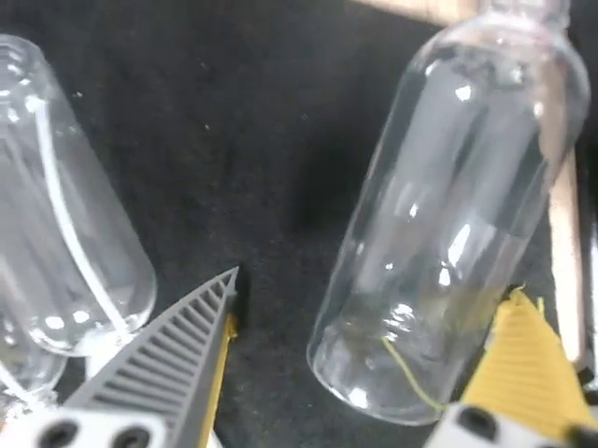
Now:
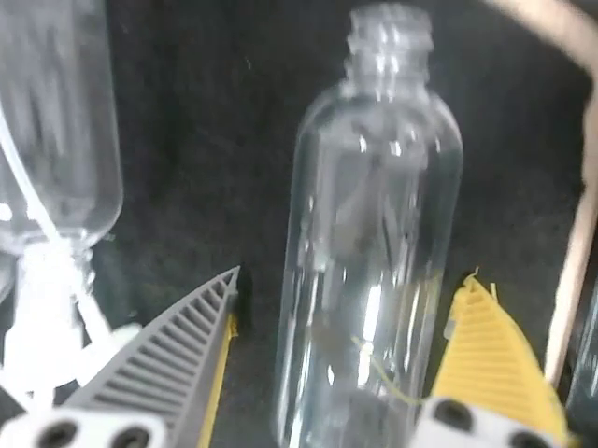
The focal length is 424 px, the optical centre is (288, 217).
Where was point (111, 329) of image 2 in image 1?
hidden
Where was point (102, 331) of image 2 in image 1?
hidden
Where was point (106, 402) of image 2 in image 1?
on the gripper
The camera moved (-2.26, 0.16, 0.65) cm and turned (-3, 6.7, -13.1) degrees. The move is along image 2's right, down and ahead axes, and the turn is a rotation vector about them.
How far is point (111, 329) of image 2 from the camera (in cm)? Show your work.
In image 1: hidden, so can't triangulate
Depth by eye ~ 16.2 cm
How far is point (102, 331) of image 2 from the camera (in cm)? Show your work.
In image 1: hidden, so can't triangulate
Depth by eye ~ 15.7 cm
